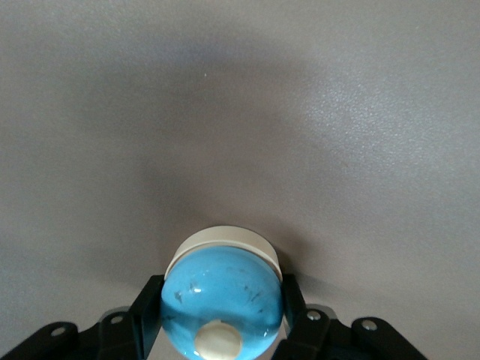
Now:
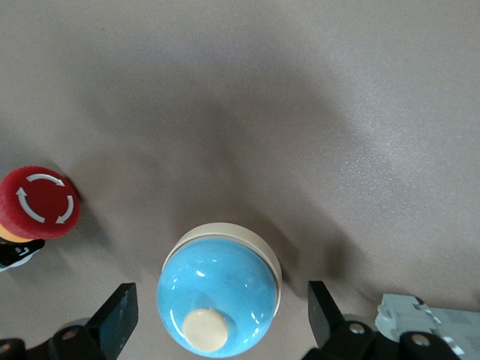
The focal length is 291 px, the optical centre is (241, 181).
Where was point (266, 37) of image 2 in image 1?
[423, 223]
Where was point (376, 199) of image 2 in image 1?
out of view
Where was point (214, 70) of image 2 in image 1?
[380, 260]
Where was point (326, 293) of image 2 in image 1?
on the gripper
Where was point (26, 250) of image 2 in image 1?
out of view
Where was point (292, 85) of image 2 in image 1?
[457, 252]
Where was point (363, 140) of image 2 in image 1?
out of view
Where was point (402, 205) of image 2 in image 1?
out of view
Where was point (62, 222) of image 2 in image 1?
out of view
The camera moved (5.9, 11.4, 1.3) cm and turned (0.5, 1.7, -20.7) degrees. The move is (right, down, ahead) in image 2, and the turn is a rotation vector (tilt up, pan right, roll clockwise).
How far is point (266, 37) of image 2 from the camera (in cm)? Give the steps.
Match in image 1: (423, 223)
Lens distortion: small
Corrected for the turn = (423, 223) rotated by (-0.5, -1.7, 20.7) degrees = (385, 284)
Disparity in y = 284 - 37 = 247 px
Pixels from centre = 284 - 181 = 103 px
Depth = (focal length * move down - pixels from centre * move ahead) / disparity = (291 * 11.4 - 103 * 1.3) / 247 = (3317.4 - 133.9) / 247 = 3183.5 / 247 = 12.9 cm
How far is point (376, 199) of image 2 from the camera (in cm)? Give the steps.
Match in image 1: out of view, so can't triangulate
Depth by eye ~ 13.6 cm
